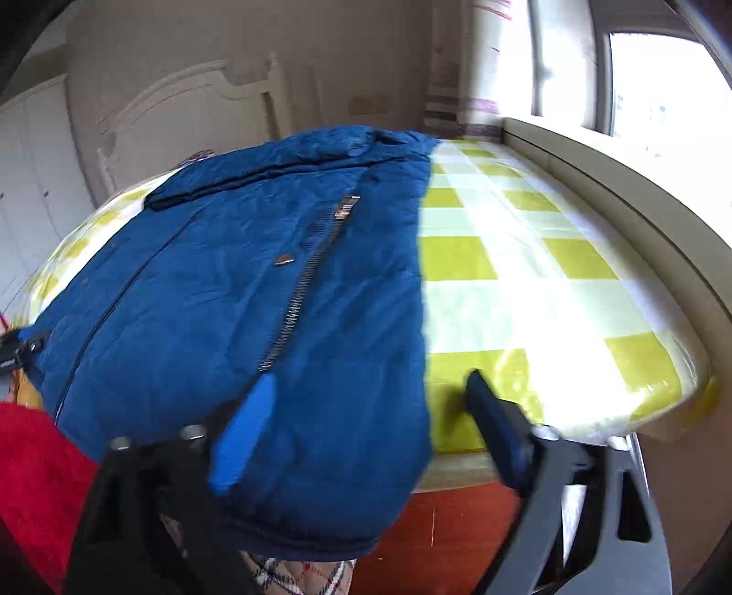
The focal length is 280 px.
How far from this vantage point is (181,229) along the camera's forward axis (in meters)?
0.263

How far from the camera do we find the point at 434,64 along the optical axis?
2.256 feet

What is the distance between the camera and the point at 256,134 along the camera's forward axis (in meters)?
1.093

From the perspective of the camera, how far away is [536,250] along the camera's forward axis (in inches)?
7.32

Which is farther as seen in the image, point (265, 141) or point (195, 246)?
point (265, 141)

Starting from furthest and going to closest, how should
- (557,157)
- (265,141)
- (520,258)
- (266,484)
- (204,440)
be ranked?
1. (265,141)
2. (557,157)
3. (520,258)
4. (266,484)
5. (204,440)

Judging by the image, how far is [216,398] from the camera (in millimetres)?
112

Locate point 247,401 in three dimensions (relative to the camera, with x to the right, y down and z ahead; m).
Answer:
(-0.041, 0.034, 0.085)

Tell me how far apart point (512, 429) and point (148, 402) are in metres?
0.165

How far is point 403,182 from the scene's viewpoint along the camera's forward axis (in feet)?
0.832

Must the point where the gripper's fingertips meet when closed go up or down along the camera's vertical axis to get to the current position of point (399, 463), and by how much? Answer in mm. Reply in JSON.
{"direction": "down", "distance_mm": 22}

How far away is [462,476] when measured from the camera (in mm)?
91

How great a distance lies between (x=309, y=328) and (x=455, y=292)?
0.282 feet

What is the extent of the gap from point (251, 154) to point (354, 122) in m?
0.924

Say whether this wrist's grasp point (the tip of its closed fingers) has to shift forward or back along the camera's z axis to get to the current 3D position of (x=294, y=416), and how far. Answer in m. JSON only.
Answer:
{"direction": "back", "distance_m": 0.025}

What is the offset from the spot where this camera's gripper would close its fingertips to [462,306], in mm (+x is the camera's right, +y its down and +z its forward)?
(51, -33, 21)

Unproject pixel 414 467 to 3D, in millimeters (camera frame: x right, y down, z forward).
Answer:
(17, 60, 88)

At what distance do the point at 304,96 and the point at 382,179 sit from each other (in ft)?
3.681

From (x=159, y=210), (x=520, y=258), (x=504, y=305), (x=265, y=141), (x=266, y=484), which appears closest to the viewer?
(x=266, y=484)

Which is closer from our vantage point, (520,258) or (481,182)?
(520,258)

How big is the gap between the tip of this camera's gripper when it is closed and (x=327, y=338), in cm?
2.8

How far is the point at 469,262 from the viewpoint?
181 millimetres

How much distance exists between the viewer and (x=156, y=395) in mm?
111

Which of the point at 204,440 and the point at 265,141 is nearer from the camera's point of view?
the point at 204,440

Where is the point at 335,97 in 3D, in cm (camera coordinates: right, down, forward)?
(-14.5, -90.2, 99.4)

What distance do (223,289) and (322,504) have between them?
0.146 m

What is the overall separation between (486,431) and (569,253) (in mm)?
174
